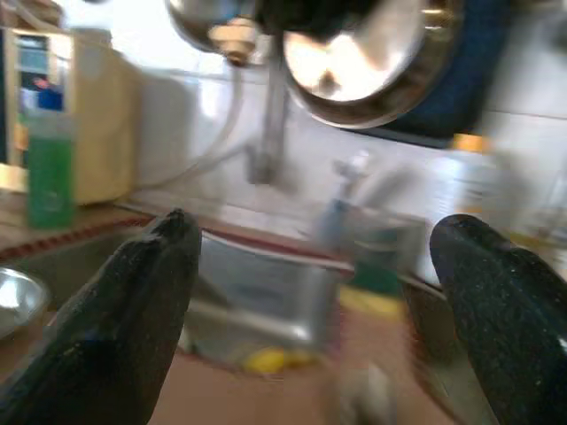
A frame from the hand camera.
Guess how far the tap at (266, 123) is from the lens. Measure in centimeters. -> 62.6 cm.
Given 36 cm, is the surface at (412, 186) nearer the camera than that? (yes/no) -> No.
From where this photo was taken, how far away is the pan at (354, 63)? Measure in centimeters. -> 52.2 cm.
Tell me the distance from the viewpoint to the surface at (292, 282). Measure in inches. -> 23.0 in.
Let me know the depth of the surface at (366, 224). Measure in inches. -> 20.5 in.
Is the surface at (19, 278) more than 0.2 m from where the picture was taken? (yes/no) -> Yes.
